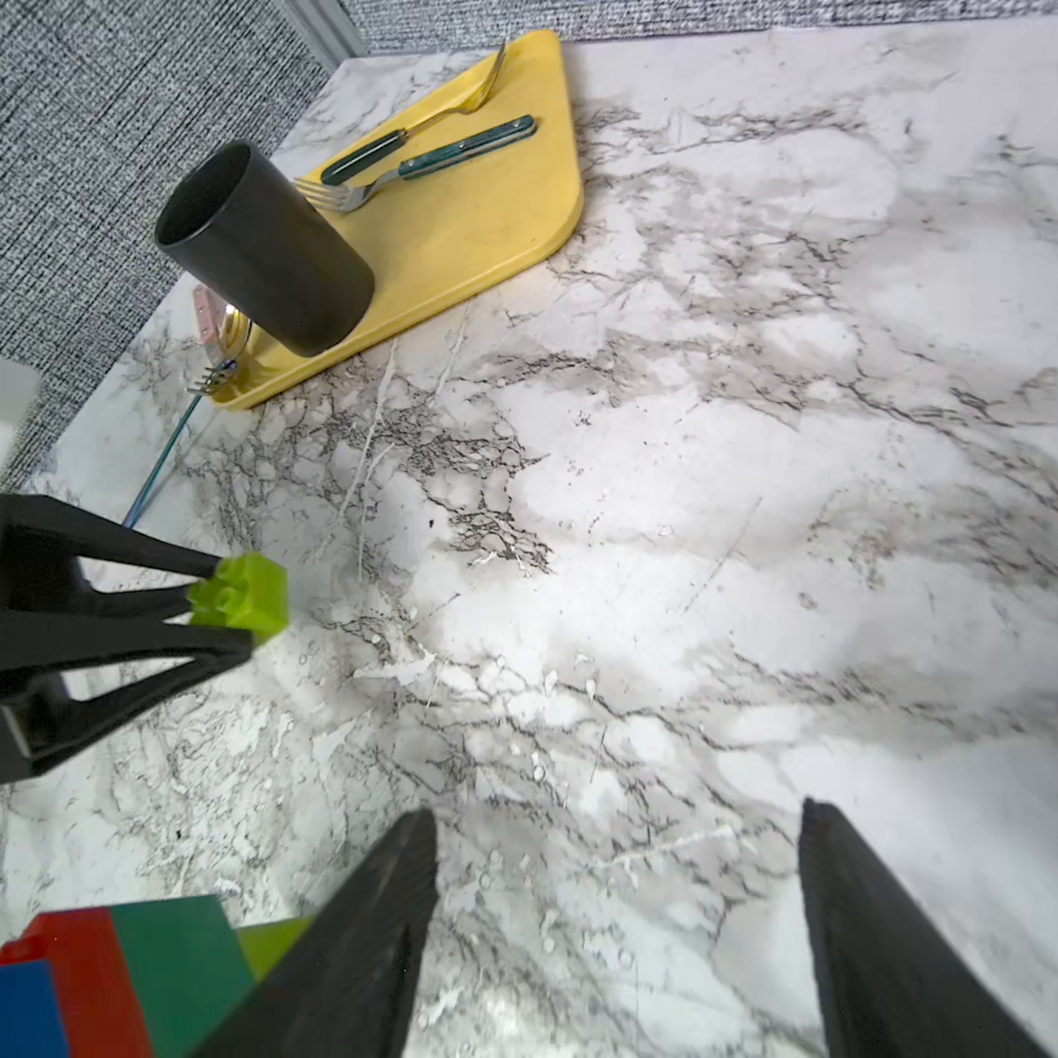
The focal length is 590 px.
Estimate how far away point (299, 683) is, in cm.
30.5
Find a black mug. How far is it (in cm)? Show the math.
Position in the image: (242, 229)
Opposite edges: (227, 301), (309, 205)
Apparent size = sqrt((309 - 227)**2 + (301 - 205)**2) = 126 px
Real size ~ 7.5 cm
Depth = focal length * real size / apparent size = 590 * 7.5 / 126 = 35.1 cm
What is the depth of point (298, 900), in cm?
25.6
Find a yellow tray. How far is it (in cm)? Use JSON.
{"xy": [448, 233], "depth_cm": 40.4}
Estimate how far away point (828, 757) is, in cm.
19.4
